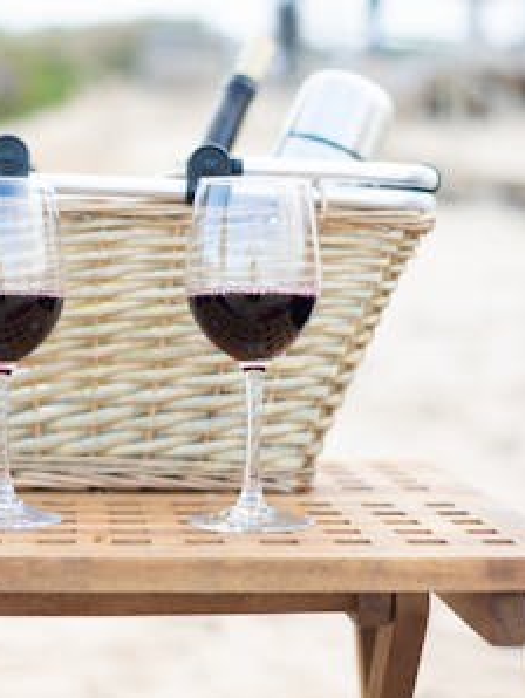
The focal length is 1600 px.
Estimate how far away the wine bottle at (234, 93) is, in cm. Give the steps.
Opposite edges: (265, 34), (217, 146)
Actual size ≈ 12.4 cm
Apparent size = √((265 − 217)² + (146 − 34)²) = 122 px
Distance from the camera = focal length × actual size ÷ apparent size = 1600 × 12.4 ÷ 122 = 162.6 cm
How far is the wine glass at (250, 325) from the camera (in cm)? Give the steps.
Opposite edges: (252, 177), (252, 533)
Actual size ≈ 29.4 cm
Apparent size = 533 − 177 = 356 px
Distance from the camera = focal length × actual size ÷ apparent size = 1600 × 29.4 ÷ 356 = 132.1 cm
